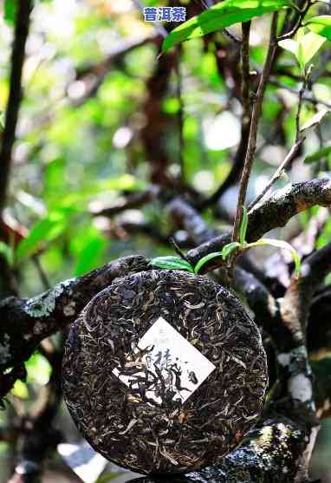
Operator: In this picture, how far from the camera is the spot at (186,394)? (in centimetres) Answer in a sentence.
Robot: It's about 99.8 cm away.
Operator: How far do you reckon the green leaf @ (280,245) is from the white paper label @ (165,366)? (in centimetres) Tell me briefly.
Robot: Roughly 16.6 cm.
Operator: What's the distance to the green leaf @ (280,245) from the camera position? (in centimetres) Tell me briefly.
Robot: Roughly 103.4 cm.
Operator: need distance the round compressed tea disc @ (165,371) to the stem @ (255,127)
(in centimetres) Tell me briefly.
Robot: Straight line: 25.1 cm.
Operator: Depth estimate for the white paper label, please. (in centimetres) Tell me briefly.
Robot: 100.2 cm, roughly.
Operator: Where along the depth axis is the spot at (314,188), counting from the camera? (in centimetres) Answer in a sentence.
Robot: I'd say 105.0 cm.
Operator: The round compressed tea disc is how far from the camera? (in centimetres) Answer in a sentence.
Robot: Its depth is about 100.1 cm.
